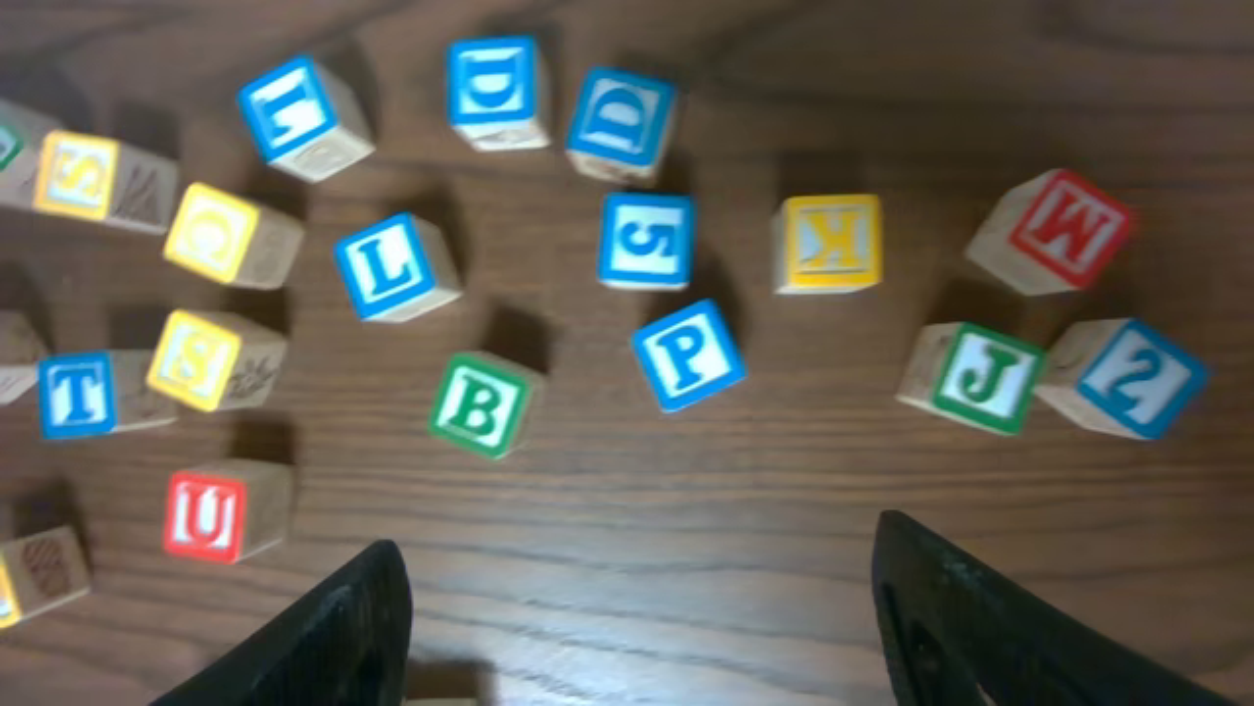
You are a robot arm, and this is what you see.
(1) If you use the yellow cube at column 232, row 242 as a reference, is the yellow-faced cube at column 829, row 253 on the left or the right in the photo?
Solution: Right
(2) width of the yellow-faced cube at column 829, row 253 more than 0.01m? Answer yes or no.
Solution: Yes
